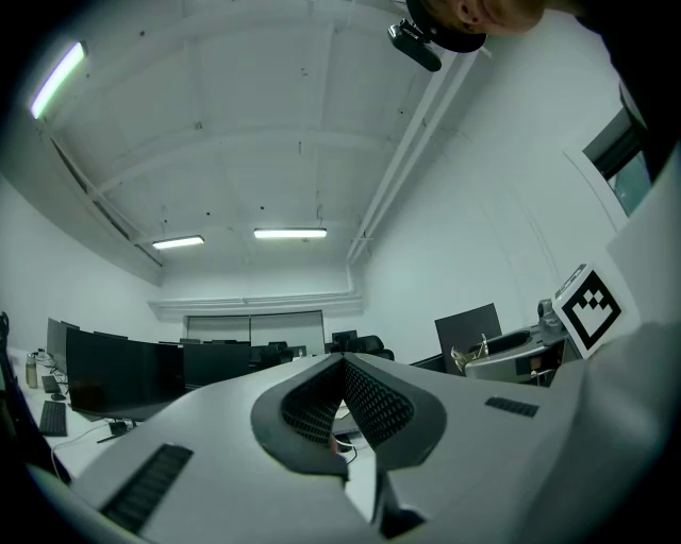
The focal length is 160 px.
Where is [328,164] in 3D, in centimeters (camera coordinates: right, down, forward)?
(-16.9, -157.9, 205.8)

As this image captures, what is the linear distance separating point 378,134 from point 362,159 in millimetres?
433

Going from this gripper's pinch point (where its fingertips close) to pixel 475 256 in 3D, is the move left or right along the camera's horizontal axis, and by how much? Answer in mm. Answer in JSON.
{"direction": "right", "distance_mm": 1220}

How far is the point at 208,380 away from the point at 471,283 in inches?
84.98

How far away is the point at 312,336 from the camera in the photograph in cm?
367.0

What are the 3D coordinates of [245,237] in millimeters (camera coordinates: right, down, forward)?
(-2058, -779, 3163)

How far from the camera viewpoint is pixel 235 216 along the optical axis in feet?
8.709

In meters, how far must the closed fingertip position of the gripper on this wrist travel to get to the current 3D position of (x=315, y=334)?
3.912

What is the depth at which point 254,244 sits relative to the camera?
3.456m

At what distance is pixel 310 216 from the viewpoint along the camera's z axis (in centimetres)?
300.4

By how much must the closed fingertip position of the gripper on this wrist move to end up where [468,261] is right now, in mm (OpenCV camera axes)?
(1206, -160, 1170)

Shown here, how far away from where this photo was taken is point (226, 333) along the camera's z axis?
3.255 metres

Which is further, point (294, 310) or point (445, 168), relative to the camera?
point (294, 310)

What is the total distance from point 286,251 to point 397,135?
129.62 inches

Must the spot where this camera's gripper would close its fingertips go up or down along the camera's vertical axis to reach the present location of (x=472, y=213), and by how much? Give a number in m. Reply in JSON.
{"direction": "up", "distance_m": 0.605}

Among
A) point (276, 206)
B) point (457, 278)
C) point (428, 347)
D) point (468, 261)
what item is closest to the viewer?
point (468, 261)

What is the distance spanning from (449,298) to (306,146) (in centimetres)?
252.3

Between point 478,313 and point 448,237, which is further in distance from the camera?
point 448,237

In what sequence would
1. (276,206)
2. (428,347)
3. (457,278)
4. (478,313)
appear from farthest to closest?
(276,206) > (428,347) > (457,278) > (478,313)

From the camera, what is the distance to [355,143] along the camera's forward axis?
177.4cm

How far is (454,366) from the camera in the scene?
2.115 ft

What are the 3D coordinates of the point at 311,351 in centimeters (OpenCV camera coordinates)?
(-67.6, 184.3, 353.5)

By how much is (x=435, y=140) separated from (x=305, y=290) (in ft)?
11.948

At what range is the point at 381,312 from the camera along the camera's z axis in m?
3.025

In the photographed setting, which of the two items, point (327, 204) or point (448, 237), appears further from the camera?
point (327, 204)

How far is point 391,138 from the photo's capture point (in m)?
1.733

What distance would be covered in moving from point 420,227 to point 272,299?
298.2cm
